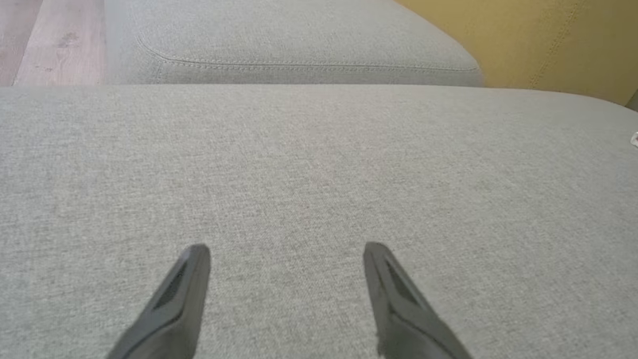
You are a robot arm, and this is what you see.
> the spot at (617, 67) further from lens than the spot at (538, 247)
A. No B. Yes
B
> What is the distance between the spot at (617, 67) and the spot at (540, 322), measured point to point?
A. 70.7 cm B. 39.8 cm
A
> how about the spot at (106, 326), is it farther than 30 cm from the camera
A. Yes B. No
B
> Distance, the spot at (106, 326) to the spot at (350, 261)?
A. 10.0 cm B. 5.5 cm C. 18.2 cm
A
